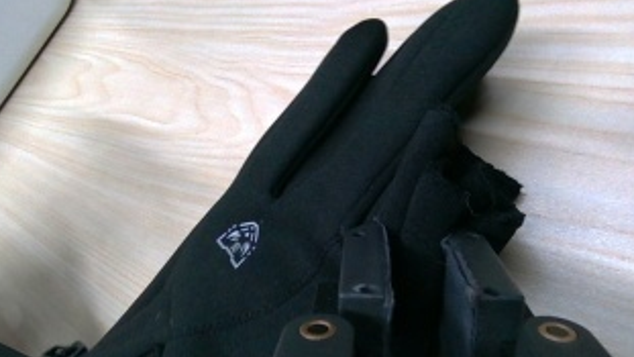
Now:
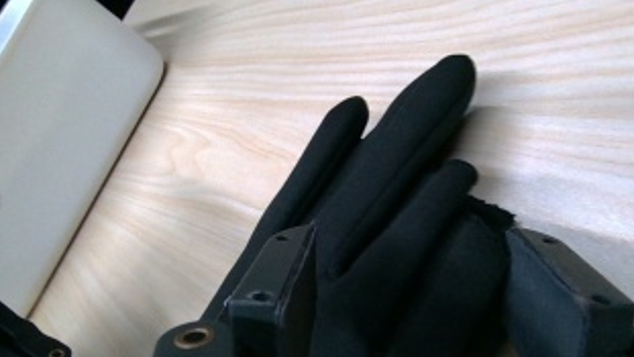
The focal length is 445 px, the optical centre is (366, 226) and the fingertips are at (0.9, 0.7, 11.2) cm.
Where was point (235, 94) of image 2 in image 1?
[147, 24]
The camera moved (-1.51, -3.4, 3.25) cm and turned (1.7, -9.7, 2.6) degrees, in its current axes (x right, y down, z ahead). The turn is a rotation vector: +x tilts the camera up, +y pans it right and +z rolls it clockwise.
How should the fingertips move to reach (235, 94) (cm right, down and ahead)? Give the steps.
In image 1: (147, 24)
Lens distortion: small
With the camera's turn undone = (147, 24) rotated by (-1.7, 9.7, -2.6) degrees = (228, 60)
Parallax in y = 60 − 94 = -34 px
Pixels from centre = 60 − 226 = -166 px
Depth = (focal length × move down − pixels from centre × move ahead) ÷ parallax = (445 × (-3.4) − (-166) × 3.25) ÷ (-34) = (-1513 − (-539.5)) ÷ (-34) = -973.5 ÷ (-34) = 28.6 cm
Right of the camera = (x − centre x) × depth ÷ focal length = (235 − 366) × 28.6 ÷ 445 = -8.4 cm
Down from the camera = (y − centre y) × depth ÷ focal length = (94 − 226) × 28.6 ÷ 445 = -8.5 cm
Offset = (right, down, depth) − fingertips = (-8.4, -8.5, 28.6) − (0.9, 0.7, 11.2) = (-9.3, -9.2, 17.4) cm
Between the fingers? no
